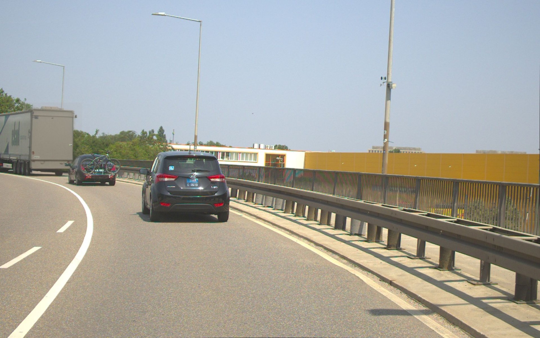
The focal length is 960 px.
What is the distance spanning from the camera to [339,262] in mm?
13538

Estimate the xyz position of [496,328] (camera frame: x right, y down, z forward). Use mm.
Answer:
(1889, 1340, 7966)

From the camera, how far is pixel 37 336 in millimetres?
7889

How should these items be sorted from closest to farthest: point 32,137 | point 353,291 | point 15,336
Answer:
point 15,336 < point 353,291 < point 32,137

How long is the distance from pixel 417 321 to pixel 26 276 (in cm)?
534

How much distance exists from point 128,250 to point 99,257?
1.18 meters

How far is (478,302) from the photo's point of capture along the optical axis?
365 inches

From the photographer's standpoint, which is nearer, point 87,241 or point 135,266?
point 135,266

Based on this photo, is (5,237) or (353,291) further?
(5,237)

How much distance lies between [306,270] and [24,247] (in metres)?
5.20

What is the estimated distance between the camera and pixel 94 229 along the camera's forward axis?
19.1m

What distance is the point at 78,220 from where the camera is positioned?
71.4 feet

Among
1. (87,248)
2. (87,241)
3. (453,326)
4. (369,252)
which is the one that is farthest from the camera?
(87,241)

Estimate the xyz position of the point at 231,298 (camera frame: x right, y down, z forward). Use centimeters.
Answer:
(-38, 135, 988)

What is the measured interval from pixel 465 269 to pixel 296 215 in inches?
447

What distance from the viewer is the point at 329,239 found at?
53.8 feet

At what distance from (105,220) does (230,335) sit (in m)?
14.2

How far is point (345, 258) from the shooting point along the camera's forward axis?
45.5 ft

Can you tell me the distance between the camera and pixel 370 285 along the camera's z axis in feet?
36.2

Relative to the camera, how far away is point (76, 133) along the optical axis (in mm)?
58136

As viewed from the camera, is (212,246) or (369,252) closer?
(369,252)

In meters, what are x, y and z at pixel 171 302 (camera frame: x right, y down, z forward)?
(-0.96, 1.36, 9.59)

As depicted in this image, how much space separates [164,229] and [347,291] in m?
9.24
